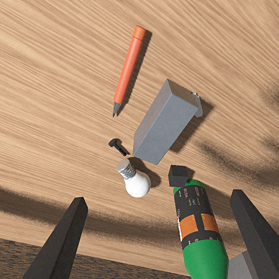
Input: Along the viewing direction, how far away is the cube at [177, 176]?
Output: 0.316 meters
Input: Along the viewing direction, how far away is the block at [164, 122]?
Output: 0.223 meters
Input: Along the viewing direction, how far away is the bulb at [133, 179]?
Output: 0.311 meters
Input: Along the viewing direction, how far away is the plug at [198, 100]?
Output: 0.259 meters
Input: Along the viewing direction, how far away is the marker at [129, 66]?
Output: 0.229 meters
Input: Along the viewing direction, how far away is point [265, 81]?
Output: 0.245 meters
